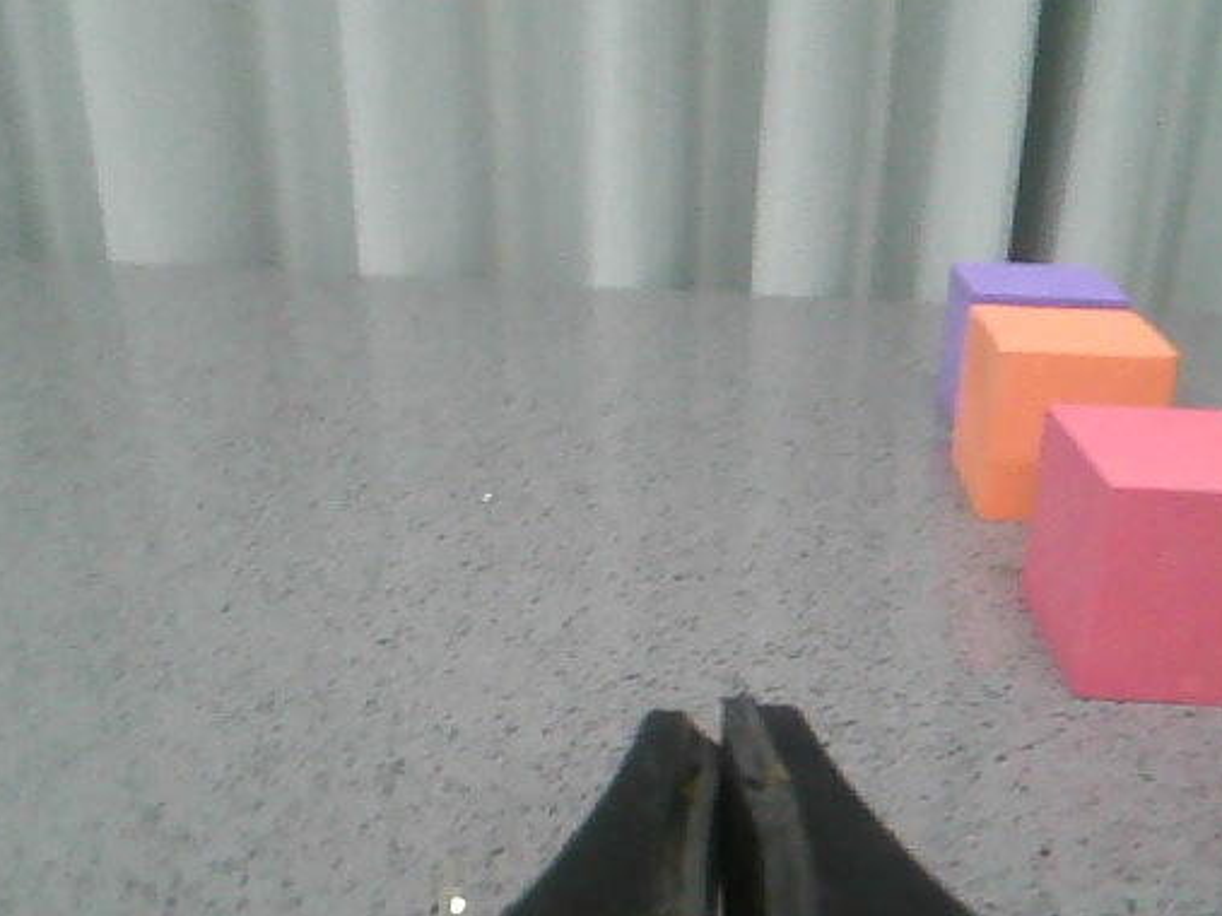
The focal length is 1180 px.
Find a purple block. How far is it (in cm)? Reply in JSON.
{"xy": [1011, 283], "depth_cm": 48.3}
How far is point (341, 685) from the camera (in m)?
0.30
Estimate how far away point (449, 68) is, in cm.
67.6
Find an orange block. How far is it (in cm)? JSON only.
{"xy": [1032, 355], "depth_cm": 38.5}
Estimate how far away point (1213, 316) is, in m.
0.68
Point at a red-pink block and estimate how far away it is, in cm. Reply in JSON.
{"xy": [1191, 533], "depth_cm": 28.7}
